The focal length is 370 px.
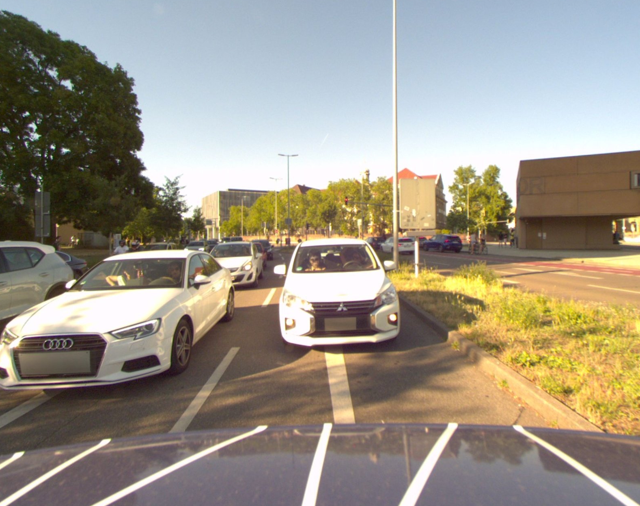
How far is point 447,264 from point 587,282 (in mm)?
8674

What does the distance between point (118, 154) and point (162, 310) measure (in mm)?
29675

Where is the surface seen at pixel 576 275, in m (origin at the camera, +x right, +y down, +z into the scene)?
(9.73, 0.85, 13.76)

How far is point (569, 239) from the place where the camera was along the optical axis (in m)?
31.7

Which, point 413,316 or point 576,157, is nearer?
point 413,316

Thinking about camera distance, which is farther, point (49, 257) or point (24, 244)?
point (24, 244)

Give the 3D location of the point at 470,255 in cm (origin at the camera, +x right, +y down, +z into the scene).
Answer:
(1120, 19, 2715)

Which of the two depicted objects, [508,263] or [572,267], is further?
[508,263]

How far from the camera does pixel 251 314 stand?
8.19 metres

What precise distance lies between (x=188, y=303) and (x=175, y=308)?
357 mm

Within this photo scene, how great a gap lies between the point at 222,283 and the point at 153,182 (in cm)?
3396

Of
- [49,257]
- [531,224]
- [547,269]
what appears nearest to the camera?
[49,257]

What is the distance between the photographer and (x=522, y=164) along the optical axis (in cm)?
3001

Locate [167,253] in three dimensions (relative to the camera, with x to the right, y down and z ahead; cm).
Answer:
(-877, 0, 2158)

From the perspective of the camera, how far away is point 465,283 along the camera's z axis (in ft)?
35.1

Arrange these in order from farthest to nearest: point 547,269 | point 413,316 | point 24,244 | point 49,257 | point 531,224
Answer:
1. point 24,244
2. point 531,224
3. point 547,269
4. point 49,257
5. point 413,316

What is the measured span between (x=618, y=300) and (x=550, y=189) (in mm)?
23949

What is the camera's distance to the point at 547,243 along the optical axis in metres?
32.5

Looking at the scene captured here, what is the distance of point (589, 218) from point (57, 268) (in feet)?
123

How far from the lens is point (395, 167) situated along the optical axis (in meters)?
13.9

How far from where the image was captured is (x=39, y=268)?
6.91 metres

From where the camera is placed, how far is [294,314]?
4754 millimetres

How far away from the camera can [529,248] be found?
108 feet
